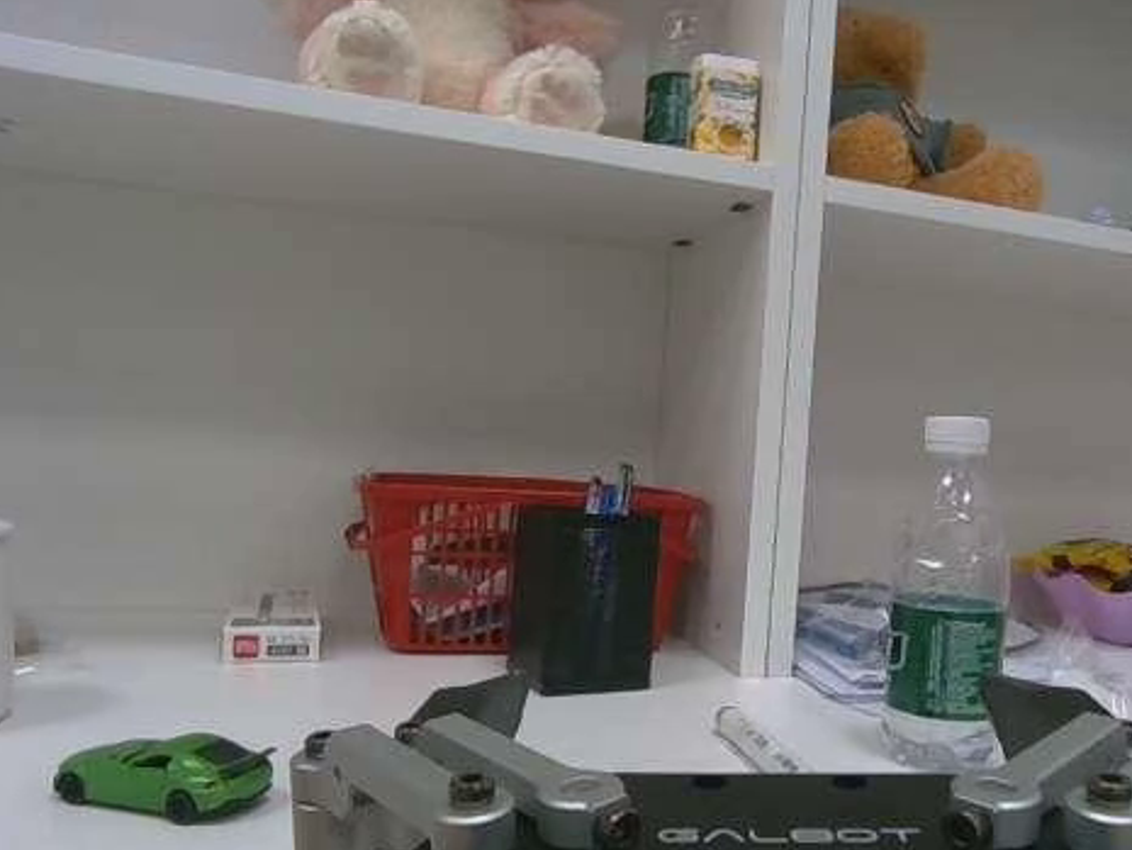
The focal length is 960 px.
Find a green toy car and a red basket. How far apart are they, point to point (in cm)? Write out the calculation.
Green toy car: at (188, 780), depth ≈ 35.4 cm
Red basket: at (436, 532), depth ≈ 63.3 cm
Gap in the image plane ≈ 7.7 cm
Depth gap = 63.3 - 35.4 = 27.9 cm
Total distance = √(gap in the image plane² + depth gap²) = √(7.7² + 27.9²) = 28.9 cm
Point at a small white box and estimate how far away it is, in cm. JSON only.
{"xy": [278, 629], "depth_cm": 60.2}
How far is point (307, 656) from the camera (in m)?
0.610
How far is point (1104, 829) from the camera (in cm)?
12.1
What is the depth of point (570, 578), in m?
0.571
